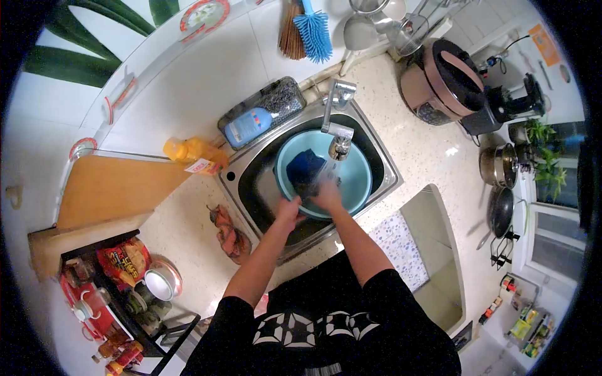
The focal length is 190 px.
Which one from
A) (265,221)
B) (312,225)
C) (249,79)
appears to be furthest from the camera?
(265,221)

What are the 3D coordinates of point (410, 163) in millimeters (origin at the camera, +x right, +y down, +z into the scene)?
(427, -74, 630)

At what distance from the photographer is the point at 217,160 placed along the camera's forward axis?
603 millimetres

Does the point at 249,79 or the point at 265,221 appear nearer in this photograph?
the point at 249,79

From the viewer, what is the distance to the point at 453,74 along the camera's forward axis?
1.211ft

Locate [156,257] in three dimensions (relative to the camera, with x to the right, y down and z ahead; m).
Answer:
(-0.601, 0.319, 0.631)

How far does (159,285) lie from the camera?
1.785 ft

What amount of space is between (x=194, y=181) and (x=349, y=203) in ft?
1.873

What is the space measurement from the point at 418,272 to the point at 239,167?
174.8cm

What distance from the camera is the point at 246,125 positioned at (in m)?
0.493

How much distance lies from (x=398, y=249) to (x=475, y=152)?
107.8 cm

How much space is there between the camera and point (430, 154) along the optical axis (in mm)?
628

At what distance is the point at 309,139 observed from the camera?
29.69 inches

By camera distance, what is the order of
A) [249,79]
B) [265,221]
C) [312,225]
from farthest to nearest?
1. [265,221]
2. [312,225]
3. [249,79]

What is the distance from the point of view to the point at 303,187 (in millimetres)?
731

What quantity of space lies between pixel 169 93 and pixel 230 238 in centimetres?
46.9

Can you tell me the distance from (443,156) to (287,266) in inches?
29.85

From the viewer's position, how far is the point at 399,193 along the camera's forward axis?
62.7 centimetres

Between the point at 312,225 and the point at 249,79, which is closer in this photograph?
the point at 249,79

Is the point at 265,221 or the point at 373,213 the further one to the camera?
the point at 265,221

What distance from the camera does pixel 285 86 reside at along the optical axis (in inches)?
17.70

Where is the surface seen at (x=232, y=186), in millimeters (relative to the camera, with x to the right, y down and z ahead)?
(-216, 8, 637)

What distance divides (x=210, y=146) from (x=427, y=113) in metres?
0.733
